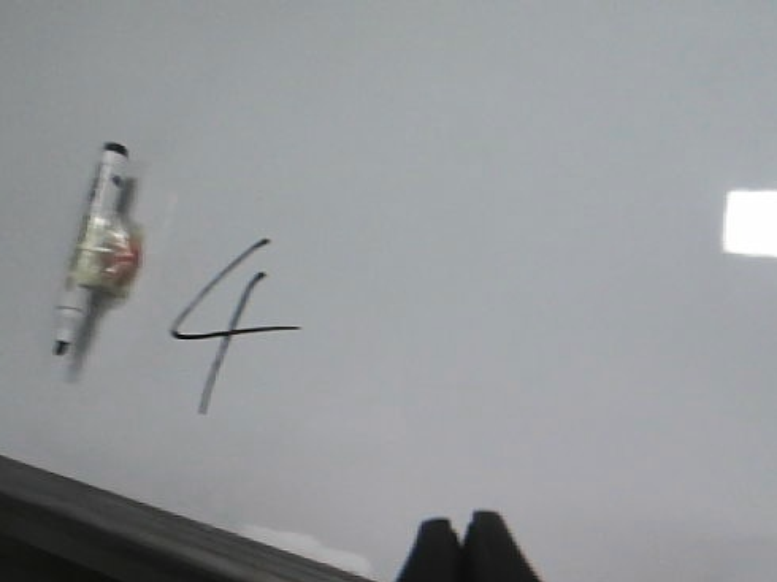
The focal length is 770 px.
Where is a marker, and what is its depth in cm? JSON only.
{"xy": [110, 181], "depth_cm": 45.6}
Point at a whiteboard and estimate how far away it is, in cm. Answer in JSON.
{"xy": [712, 436], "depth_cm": 28.9}
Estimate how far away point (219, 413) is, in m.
0.390
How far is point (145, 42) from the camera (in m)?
0.516
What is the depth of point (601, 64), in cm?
35.9
